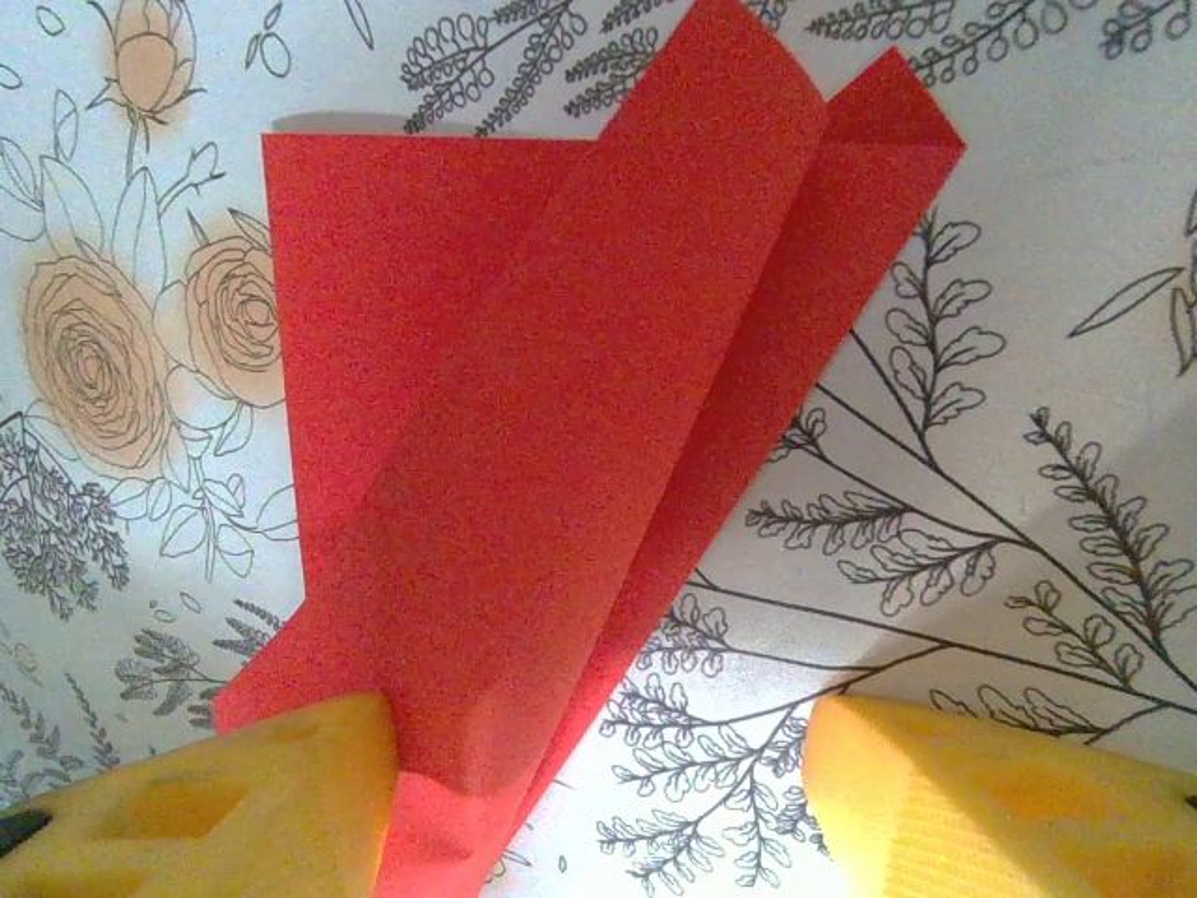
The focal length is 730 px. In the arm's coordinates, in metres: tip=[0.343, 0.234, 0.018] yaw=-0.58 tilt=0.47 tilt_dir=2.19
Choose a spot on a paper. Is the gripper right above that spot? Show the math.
Paper: at (543, 412)
Where the gripper would land: (638, 692)
Offset right in the image: about -0.008 m
Offset up in the image: about 0.041 m
Image right, in the arm's axes = (cos(yaw), sin(yaw)) = (cos(-0.58), sin(-0.58)) = (0.836, -0.548)
Image up, in the arm's axes = (-sin(yaw), cos(yaw)) = (0.548, 0.836)
Move = offset right * image right + offset up * image up = -0.008 * (0.836, -0.548) + 0.041 * (0.548, 0.836) = (0.016, 0.039) m
Target = tip + move = (0.343, 0.234) + (0.016, 0.039) = (0.359, 0.273) m
Distance to move = sqrt(0.016^2 + 0.039^2) = 0.042 m
Lined up (within 0.02 m)? 0.042 >= 0.02, so no
